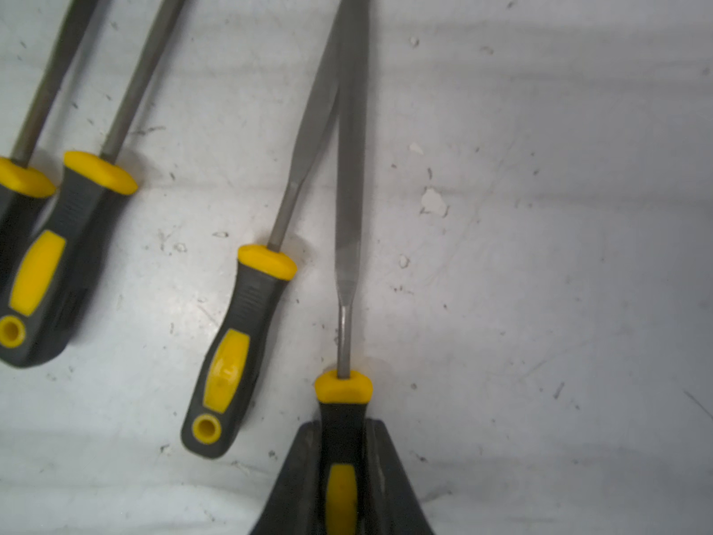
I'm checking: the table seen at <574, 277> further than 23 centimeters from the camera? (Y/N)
N.

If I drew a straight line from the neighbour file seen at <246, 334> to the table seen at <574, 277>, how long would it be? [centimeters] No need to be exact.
~10 centimeters.

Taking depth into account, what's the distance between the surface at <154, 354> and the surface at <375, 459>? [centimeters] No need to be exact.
~8 centimeters.

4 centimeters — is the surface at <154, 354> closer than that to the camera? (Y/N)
N.

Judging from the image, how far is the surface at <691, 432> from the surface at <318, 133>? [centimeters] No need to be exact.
~15 centimeters.

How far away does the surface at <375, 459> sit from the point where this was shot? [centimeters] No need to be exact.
~8 centimeters.

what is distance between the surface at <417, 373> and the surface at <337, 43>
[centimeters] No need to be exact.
~10 centimeters.

